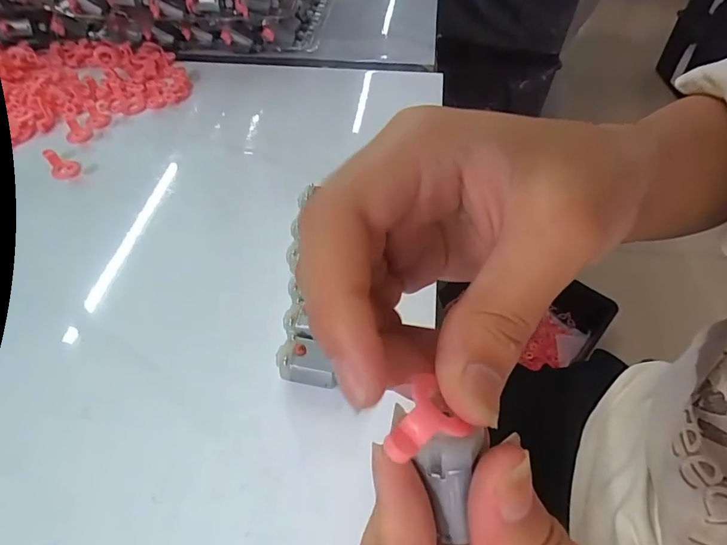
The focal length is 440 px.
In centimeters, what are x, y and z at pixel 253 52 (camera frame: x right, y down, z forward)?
(-10.1, -20.1, 40.2)

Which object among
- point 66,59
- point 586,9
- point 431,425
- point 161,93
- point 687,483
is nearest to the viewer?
point 431,425

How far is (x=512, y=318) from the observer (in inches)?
4.21

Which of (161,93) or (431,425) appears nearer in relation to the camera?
(431,425)

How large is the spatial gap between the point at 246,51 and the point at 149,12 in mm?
82

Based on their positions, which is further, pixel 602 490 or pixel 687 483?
pixel 602 490

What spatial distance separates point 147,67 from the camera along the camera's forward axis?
0.371m

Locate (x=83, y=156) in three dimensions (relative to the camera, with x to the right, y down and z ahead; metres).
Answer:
(-0.193, -0.080, 0.303)

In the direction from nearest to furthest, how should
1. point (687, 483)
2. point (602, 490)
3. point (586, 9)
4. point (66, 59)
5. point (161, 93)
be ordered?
point (687, 483) < point (602, 490) < point (161, 93) < point (66, 59) < point (586, 9)

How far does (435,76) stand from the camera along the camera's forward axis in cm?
37.5

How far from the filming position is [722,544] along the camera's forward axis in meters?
0.200

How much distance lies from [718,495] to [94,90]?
18.77 inches

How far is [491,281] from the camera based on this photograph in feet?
0.364

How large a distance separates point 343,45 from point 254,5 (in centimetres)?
8.8

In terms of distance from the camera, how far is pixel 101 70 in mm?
375

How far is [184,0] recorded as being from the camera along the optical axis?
0.366 m

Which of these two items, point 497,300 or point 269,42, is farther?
point 269,42

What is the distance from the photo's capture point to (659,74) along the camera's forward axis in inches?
78.86

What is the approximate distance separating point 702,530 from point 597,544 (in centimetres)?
7.6

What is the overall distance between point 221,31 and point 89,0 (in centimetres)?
11.0

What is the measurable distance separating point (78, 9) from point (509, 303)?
0.454 metres

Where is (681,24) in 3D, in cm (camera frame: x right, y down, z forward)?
(137.9, -107.8, 190.7)

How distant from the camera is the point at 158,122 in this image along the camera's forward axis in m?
0.335
